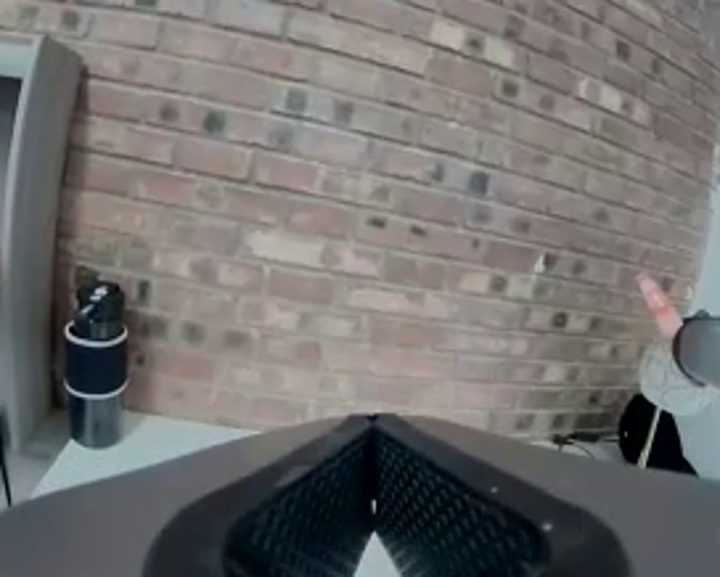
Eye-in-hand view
Q1. Determine the distance from the surface at [620, 178] to the surface at [453, 350]. Tell me briefly.
A1. I'd say 494 millimeters.

Q2. Determine the distance from the surface at [689, 273] to the surface at [199, 303]. Tell me briefly.
A2. I'd say 1096 millimeters.

Q3. Determine the distance from the surface at [27, 385] to the surface at [260, 453]. Tell me briefly.
A3. I'd say 642 millimeters.

Q4. From where this photo was taken, how far away is the surface at [260, 453]? Tell me briefly.
A4. 86 millimeters from the camera.

